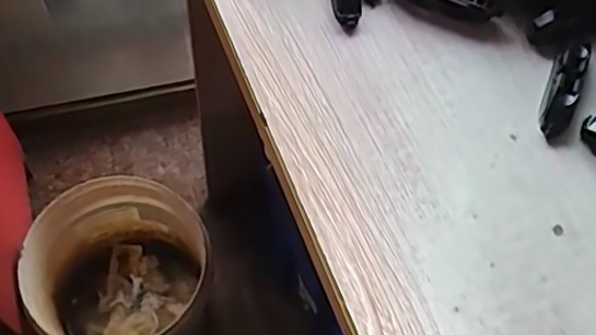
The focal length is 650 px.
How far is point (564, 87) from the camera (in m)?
0.410
